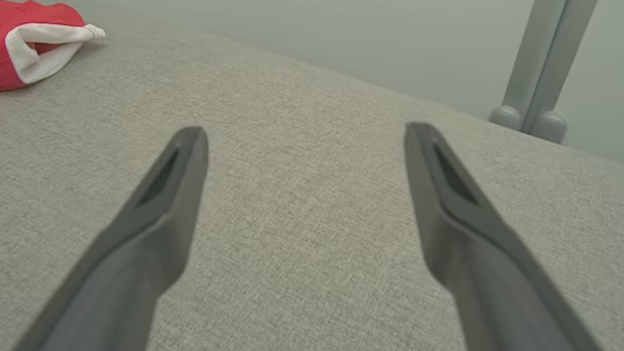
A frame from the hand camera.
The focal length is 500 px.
Of the spot at 601,123 and the spot at 385,317, the shallower in depth is the spot at 385,317.
The spot at 545,39 has a depth from the camera of 614 millimeters.
The spot at 529,157 has a depth from the camera of 369 millimeters.
As far as I can tell, the spot at 92,278 is 70 millimeters from the camera.
